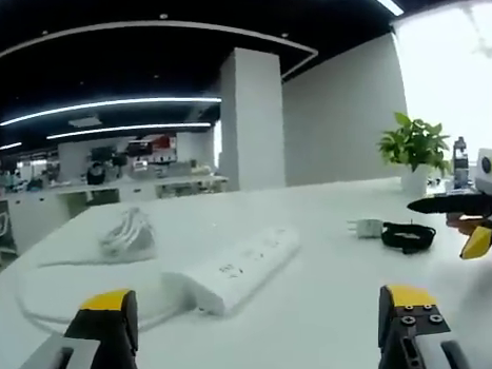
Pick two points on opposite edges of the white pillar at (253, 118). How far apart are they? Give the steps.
Actual size ≈ 90.2 cm
Edge pixels: (221, 120), (282, 118)
Apparent size = √((282 − 221)² + (120 − 118)²) = 61 px
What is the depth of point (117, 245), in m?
0.30
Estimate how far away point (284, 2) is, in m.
1.93
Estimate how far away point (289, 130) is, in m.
3.92
